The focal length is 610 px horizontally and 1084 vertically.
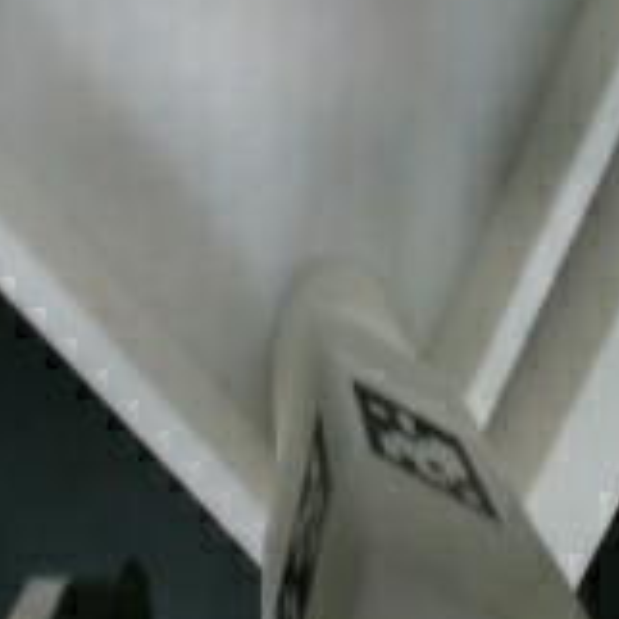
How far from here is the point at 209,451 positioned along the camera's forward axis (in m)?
0.133

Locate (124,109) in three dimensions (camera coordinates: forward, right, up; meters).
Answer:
(0.145, -0.043, 0.026)

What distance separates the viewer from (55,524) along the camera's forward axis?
6.32 inches

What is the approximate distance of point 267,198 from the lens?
0.497 feet

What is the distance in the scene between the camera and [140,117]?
0.146 metres

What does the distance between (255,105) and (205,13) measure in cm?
1.6

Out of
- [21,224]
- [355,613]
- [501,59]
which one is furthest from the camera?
[501,59]

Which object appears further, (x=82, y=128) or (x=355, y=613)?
(x=82, y=128)

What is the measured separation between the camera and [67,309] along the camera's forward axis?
0.125 meters

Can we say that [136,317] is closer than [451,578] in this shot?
No

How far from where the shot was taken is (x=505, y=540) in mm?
78

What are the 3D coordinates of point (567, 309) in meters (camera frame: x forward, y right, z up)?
(0.151, 0.066, 0.000)

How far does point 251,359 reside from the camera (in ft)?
0.515

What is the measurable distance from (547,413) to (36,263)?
0.378ft

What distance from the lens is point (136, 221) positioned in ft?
0.490

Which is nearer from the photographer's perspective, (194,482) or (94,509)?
(194,482)

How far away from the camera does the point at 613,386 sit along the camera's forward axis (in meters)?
0.138

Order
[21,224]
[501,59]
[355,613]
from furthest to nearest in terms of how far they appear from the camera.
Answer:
[501,59]
[21,224]
[355,613]

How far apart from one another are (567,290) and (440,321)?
0.033 meters

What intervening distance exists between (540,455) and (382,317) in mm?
42

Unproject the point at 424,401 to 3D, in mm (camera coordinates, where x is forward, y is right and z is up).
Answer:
(97, 19, -8)

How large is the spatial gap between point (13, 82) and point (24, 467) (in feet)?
0.174
